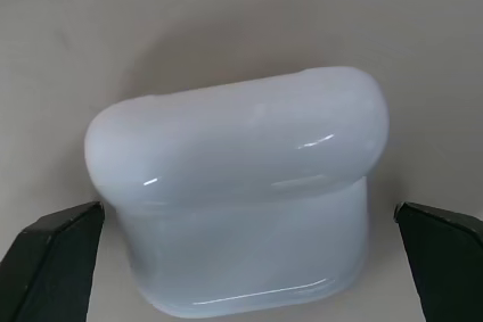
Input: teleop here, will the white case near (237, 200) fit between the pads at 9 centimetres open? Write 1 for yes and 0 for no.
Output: 1
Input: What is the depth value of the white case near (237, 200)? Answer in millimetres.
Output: That's 80 millimetres.
